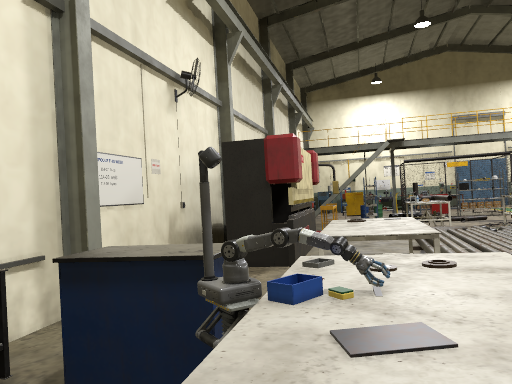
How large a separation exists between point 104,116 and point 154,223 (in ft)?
6.81

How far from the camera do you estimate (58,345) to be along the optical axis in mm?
3952

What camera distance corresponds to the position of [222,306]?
6.365ft

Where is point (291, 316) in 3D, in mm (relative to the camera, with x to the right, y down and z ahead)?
(128, 448, 1480)

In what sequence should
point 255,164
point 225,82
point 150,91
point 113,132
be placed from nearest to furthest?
point 113,132, point 150,91, point 255,164, point 225,82

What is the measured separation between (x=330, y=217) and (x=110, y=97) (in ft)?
56.04

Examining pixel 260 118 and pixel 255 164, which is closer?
pixel 255 164

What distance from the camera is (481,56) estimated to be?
956.02 inches

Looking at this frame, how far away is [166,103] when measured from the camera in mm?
7835

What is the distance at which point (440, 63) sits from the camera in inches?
977.99

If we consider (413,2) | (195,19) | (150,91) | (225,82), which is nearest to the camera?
(150,91)

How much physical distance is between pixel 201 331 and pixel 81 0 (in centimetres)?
455.9

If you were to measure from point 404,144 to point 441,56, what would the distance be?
8.93 m

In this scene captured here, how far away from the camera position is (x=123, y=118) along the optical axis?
20.882 feet

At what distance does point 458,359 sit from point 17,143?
15.090ft

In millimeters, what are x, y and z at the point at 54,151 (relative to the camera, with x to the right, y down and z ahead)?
(-2390, -480, 4883)

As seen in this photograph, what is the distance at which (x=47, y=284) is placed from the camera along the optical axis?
4655 millimetres

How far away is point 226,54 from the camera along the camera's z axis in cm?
1066.2

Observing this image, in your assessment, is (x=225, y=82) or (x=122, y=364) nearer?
(x=122, y=364)

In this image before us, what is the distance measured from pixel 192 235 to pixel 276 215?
3.03 meters

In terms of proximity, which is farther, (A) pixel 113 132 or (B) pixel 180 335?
(A) pixel 113 132

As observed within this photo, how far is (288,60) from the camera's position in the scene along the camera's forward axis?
21.47 metres

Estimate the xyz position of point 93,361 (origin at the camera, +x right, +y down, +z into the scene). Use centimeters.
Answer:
(-107.4, 112.0, 272.0)
